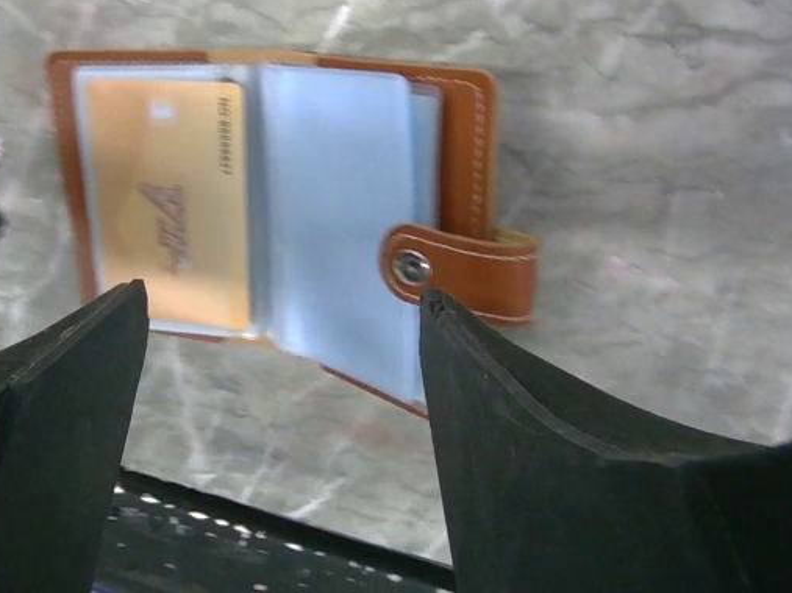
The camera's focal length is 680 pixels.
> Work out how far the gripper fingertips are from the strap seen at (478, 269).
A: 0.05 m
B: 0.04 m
A
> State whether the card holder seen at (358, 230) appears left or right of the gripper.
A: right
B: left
A
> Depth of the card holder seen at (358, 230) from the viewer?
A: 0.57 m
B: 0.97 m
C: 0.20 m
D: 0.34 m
C
